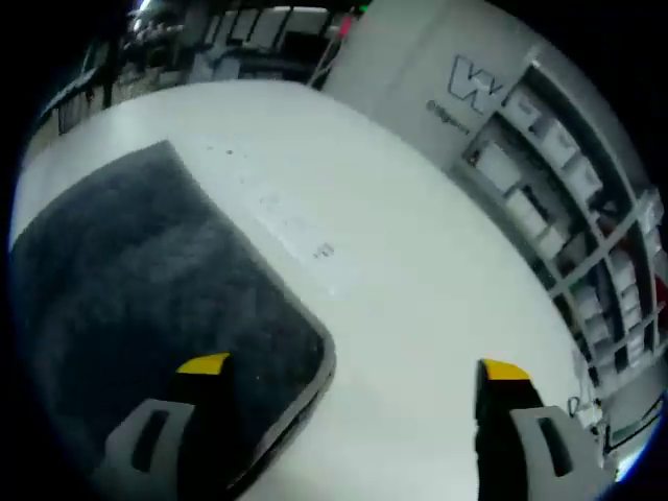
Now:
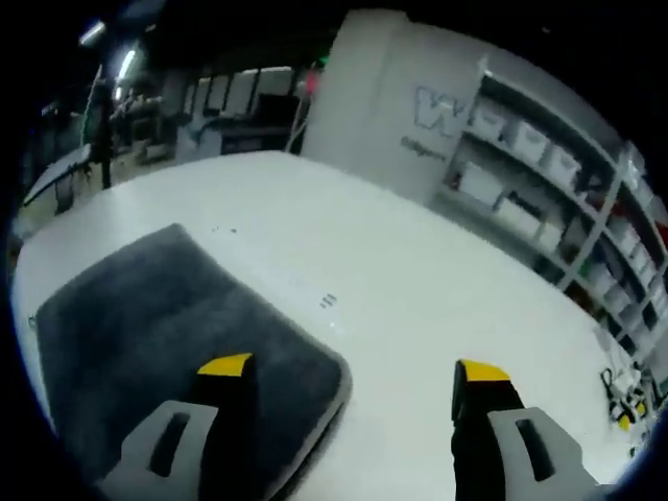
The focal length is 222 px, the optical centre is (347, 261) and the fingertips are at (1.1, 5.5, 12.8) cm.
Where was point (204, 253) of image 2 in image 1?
[188, 173]
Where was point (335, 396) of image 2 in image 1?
[314, 378]
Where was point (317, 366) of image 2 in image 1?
[296, 336]
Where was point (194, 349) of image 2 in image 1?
[153, 289]
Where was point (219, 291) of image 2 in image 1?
[194, 219]
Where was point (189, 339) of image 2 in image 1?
[149, 276]
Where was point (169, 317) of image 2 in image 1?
[133, 248]
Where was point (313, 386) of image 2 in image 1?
[289, 361]
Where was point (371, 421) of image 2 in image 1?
[351, 397]
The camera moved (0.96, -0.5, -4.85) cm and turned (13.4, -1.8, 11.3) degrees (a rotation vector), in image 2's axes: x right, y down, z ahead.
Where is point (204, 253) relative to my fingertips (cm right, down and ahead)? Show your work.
In image 1: (188, 173)
Lens distortion: too large to triangulate
Depth ≈ 25.7 cm
Right of the camera ≈ -19.6 cm
Down from the camera ≈ -1.1 cm
From the fingertips = (right, down, depth) - fingertips = (-19.6, -1.1, 25.7) - (1.1, 5.5, 12.8) = (-20.7, -6.6, 12.9) cm
Between the fingers? no
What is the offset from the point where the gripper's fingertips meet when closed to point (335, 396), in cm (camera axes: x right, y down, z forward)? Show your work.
In image 1: (314, 378)
Lens distortion: too large to triangulate
Depth ≈ 16.3 cm
Right of the camera ≈ -1.0 cm
Down from the camera ≈ 11.4 cm
From the fingertips = (right, down, depth) - fingertips = (-1.0, 11.4, 16.3) - (1.1, 5.5, 12.8) = (-2.1, 5.9, 3.5) cm
Between the fingers? no
